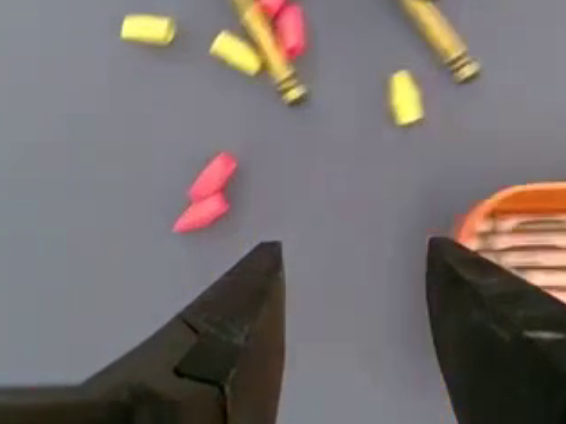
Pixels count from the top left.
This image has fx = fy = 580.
Q: depth check: point column 491, row 369 vs point column 252, row 187, which is farther
A: Point column 252, row 187.
Q: So how far away from us is point column 489, row 38 in this picture?
A: 29.0 centimetres.
Q: Could you tell me how far apart point column 252, row 187 and point column 15, row 290 really are?
A: 12.3 centimetres.
Q: What distance is point column 548, row 72 from the camera at?
A: 29.2 centimetres.
Q: Estimate depth: point column 15, row 290.
A: 28.3 centimetres.
Q: What's the camera's distance to point column 108, row 61?
A: 28.2 centimetres.
Q: Distance, point column 491, row 369 to point column 108, row 61?
A: 25.1 centimetres.
